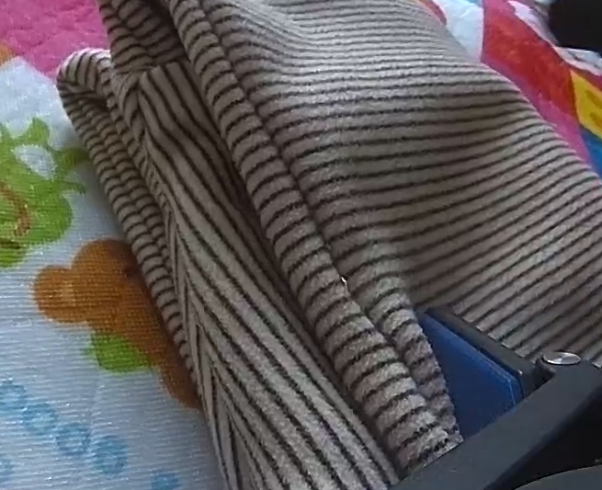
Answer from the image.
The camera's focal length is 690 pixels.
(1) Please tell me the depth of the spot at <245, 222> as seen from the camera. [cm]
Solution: Approx. 15.3 centimeters
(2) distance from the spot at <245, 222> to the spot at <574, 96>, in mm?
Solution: Approx. 452 millimeters
